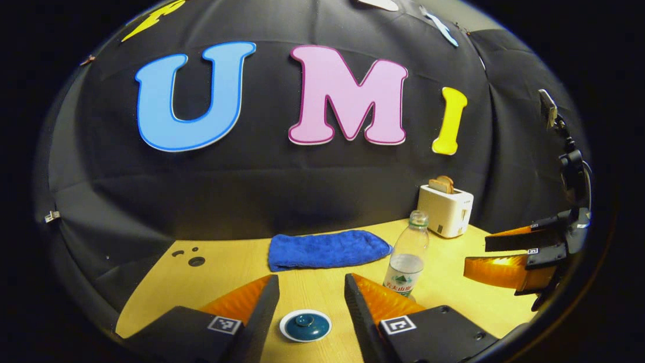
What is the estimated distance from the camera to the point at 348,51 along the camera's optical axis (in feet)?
1.276

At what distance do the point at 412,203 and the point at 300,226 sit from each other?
1.367 ft

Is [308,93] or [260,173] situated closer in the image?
[308,93]

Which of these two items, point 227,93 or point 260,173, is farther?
point 260,173

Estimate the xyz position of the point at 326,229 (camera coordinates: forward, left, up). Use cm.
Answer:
(58.2, -1.2, -17.0)

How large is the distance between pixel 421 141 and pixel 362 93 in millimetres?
261

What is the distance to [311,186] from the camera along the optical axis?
50.3 centimetres

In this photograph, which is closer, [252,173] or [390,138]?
[252,173]

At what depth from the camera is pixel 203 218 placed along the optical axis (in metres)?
0.461

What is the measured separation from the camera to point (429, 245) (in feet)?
1.604

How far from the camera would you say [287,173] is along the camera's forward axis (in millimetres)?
467

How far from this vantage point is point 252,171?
0.436 meters

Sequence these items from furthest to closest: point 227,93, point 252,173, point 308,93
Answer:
1. point 252,173
2. point 308,93
3. point 227,93

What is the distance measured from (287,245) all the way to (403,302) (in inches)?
17.76

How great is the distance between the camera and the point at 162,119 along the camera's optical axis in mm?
298

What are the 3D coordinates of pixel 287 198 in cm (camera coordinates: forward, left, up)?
(49.9, 9.2, -5.0)

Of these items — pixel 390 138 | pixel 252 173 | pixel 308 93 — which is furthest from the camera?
pixel 390 138

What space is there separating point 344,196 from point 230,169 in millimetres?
321

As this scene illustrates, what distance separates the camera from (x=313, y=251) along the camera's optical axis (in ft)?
1.552

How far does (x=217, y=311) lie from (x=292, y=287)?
33.0cm

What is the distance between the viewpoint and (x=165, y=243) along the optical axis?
1.484ft

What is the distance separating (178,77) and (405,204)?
2.686ft

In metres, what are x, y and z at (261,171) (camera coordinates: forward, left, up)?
(0.444, 0.149, 0.028)
